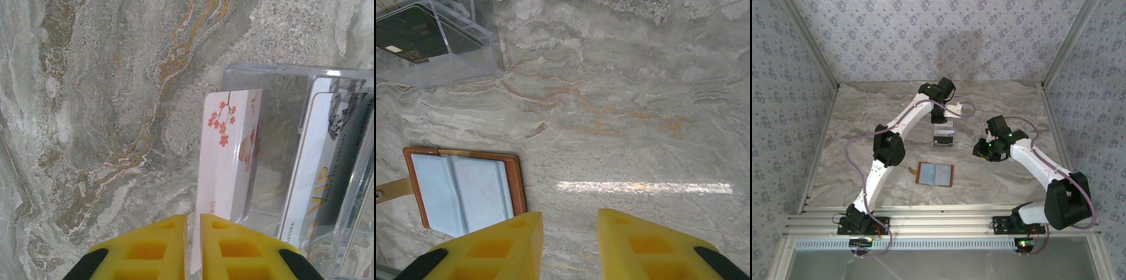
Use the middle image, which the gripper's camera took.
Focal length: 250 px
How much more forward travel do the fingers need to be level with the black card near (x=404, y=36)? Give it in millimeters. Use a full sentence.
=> The forward distance from the fingertips along the gripper's axis to the black card near (x=404, y=36) is 124 millimeters.
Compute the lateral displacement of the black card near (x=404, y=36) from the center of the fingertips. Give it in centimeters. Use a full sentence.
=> The left/right displacement of the black card near (x=404, y=36) relative to the tool tip is 12.1 centimeters left.
